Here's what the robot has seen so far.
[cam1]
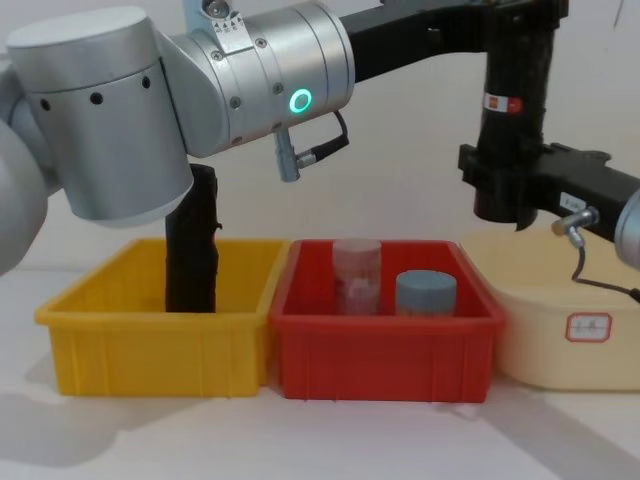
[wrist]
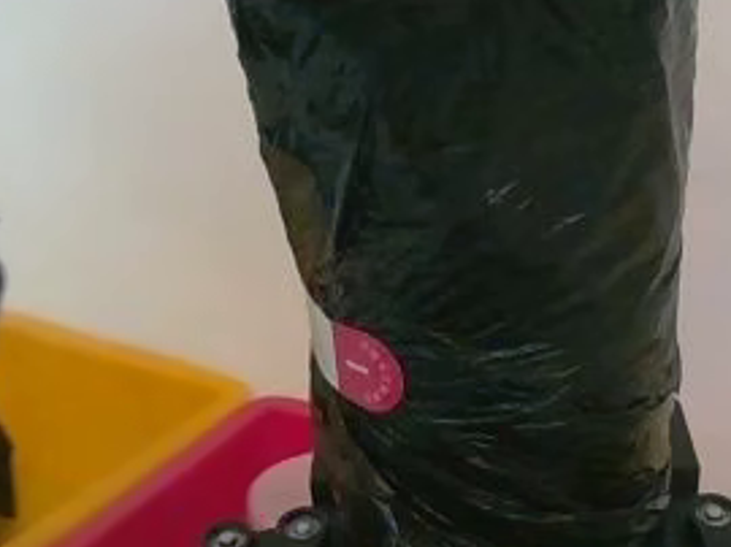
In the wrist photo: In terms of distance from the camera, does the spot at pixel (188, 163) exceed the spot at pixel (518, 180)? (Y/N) Y.
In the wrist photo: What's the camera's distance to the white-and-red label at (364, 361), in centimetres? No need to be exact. 11
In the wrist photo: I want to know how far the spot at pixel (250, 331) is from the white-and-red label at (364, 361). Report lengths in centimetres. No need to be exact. 45
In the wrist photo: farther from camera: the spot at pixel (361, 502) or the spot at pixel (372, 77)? spot at pixel (361, 502)
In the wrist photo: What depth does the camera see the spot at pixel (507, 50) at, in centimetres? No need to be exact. 9
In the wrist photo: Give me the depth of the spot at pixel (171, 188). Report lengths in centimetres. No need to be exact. 55
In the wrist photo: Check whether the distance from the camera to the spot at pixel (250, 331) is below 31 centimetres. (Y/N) N.
